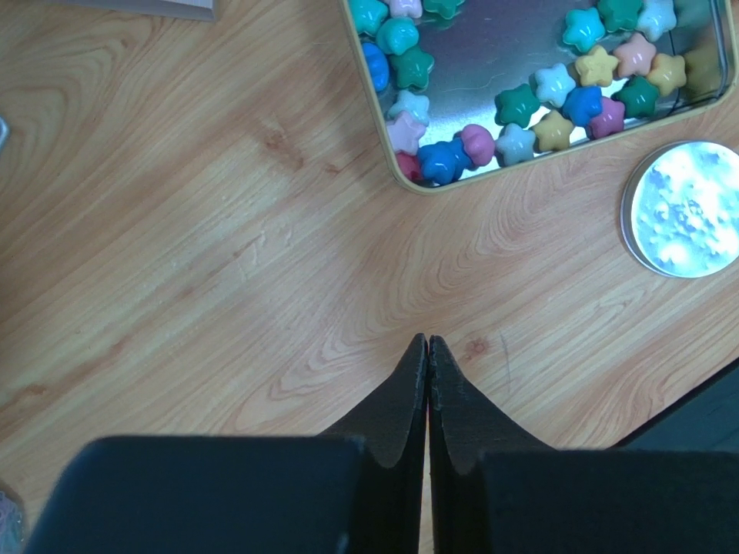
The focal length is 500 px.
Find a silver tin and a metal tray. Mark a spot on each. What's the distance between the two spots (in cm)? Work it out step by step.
Silver tin: pixel (689, 216), depth ~ 30.8 cm
Metal tray: pixel (497, 43), depth ~ 28.5 cm
Difference in the image plane ~ 15.5 cm
Depth difference = 30.8 - 28.5 = 2.3 cm
Straight-line distance = sqrt(difference in the image plane**2 + depth difference**2) = sqrt(15.5**2 + 2.3**2) = 15.7 cm
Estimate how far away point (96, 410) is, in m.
0.307
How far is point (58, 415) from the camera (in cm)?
30.5
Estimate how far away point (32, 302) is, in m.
0.292
